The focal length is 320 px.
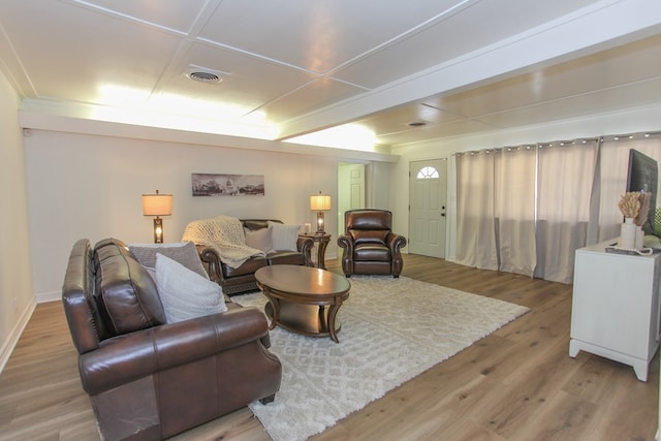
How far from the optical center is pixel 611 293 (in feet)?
7.91

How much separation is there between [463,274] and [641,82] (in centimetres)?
318

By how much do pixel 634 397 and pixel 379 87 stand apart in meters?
3.14

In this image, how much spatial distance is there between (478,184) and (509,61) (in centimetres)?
375

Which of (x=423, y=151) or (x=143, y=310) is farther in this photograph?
(x=423, y=151)

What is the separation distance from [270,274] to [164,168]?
2.46m

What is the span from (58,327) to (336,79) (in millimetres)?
3585

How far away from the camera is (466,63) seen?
2.58 metres

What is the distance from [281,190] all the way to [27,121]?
10.8 feet

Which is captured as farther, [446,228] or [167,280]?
[446,228]

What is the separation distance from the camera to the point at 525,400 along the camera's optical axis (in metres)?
2.06

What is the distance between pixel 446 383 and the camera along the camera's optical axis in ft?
7.30

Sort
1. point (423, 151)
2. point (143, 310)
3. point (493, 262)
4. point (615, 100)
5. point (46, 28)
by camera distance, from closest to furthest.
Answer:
1. point (143, 310)
2. point (46, 28)
3. point (615, 100)
4. point (493, 262)
5. point (423, 151)

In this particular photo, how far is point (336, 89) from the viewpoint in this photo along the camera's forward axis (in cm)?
337

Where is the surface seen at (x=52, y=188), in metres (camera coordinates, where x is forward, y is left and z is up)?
(3.81, 3.29, 0.38)

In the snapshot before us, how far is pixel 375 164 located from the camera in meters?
7.06

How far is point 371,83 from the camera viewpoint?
3178 mm

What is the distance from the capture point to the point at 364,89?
11.0 ft

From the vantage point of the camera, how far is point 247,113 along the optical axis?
4.39 m

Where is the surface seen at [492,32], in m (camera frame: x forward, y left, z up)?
(2.21, -1.11, 1.29)

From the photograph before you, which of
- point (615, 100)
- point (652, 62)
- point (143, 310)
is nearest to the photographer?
point (143, 310)

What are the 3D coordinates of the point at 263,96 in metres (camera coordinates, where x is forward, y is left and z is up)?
(3.66, 0.76, 1.41)
